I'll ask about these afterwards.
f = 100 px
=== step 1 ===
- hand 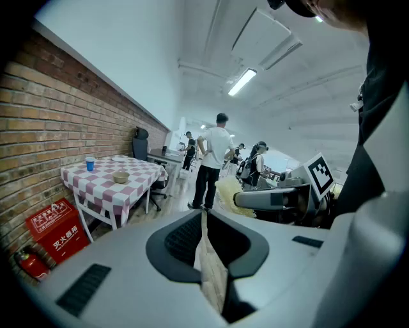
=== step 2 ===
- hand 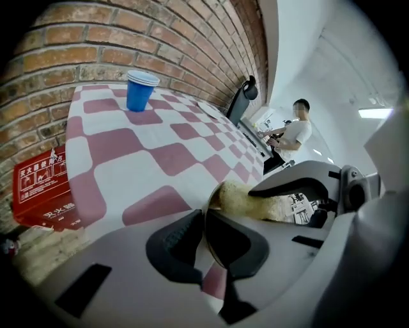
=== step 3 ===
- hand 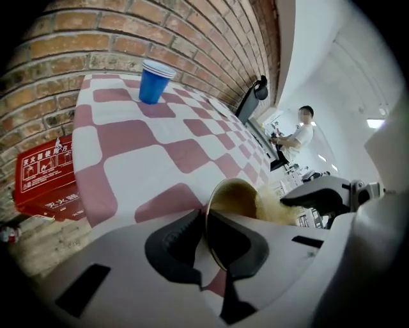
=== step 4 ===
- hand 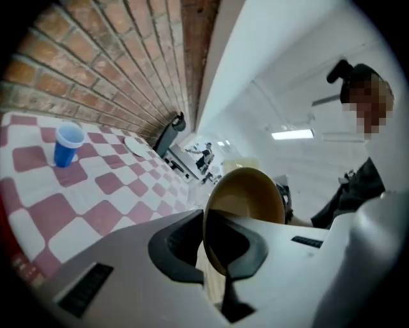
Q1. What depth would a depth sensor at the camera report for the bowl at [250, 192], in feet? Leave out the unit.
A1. 0.5

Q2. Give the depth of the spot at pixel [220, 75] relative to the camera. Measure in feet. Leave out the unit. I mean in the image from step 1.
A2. 6.3

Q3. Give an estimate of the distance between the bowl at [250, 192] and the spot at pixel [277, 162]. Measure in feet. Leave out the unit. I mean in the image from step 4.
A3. 15.5

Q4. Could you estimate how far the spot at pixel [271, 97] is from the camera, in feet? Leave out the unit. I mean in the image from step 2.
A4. 5.1

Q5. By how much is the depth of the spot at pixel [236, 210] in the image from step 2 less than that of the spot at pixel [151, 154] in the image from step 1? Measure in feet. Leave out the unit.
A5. 5.4

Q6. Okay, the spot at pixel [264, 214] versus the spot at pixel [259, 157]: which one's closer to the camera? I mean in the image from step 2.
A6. spot at pixel [264, 214]

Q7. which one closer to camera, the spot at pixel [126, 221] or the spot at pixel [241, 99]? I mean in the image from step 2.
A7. spot at pixel [126, 221]

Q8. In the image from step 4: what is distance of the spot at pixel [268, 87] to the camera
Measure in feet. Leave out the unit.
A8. 4.9

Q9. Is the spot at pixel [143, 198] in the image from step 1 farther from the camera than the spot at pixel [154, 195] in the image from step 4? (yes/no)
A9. Yes.

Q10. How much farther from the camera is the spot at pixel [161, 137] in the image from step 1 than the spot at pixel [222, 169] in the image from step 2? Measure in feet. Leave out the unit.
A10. 8.8

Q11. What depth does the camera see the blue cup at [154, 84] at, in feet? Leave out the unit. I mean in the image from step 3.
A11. 0.5

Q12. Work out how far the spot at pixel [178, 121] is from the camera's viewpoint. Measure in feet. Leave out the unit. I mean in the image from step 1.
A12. 11.8

